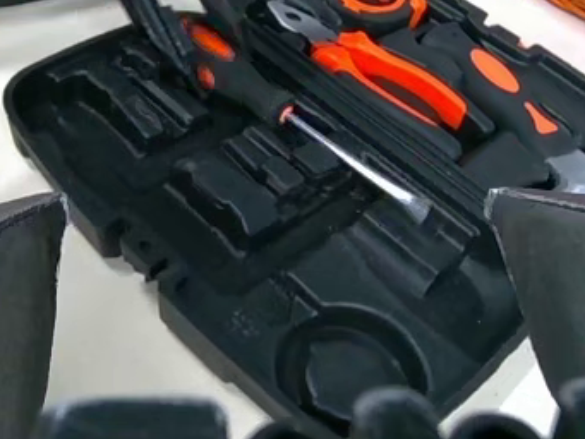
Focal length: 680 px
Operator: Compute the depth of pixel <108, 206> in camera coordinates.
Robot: 28.0 centimeters.
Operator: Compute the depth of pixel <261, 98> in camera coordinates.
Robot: 33.2 centimeters.
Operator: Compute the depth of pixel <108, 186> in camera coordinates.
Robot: 29.1 centimeters.
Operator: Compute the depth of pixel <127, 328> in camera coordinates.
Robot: 26.3 centimeters.
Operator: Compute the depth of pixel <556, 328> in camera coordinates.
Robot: 9.2 centimeters.
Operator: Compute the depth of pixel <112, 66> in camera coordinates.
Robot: 33.8 centimeters.
